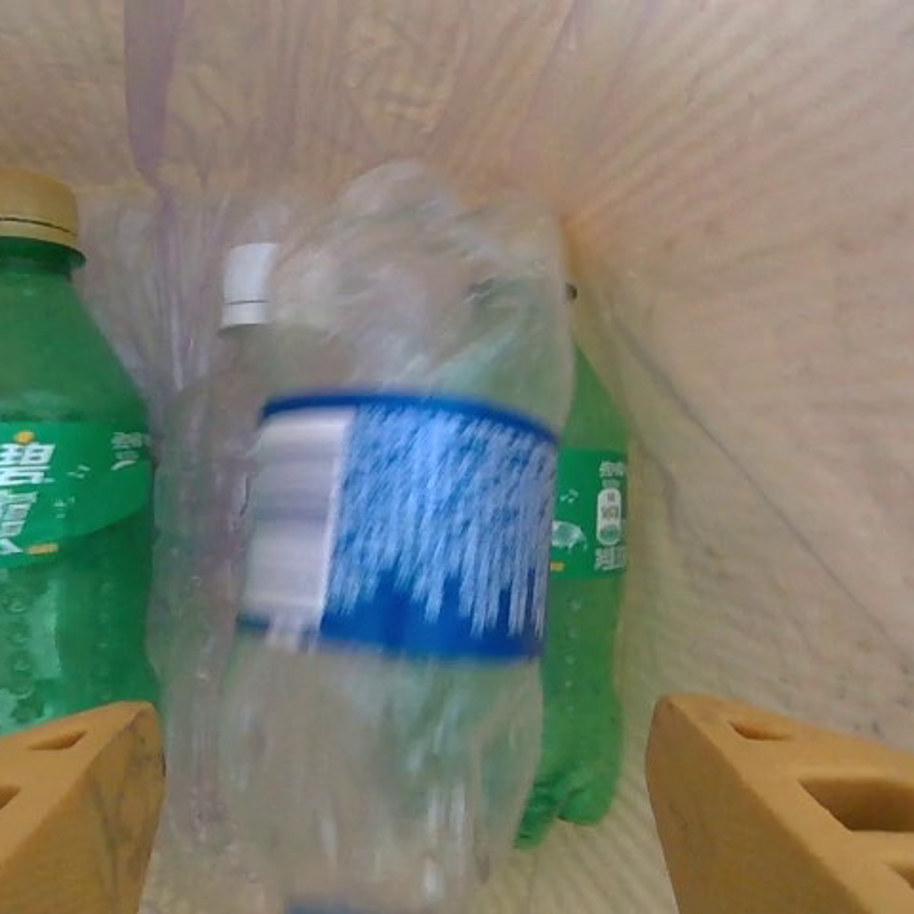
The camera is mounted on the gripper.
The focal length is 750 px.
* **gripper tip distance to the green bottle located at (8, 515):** 11.4 cm
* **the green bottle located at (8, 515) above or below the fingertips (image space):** above
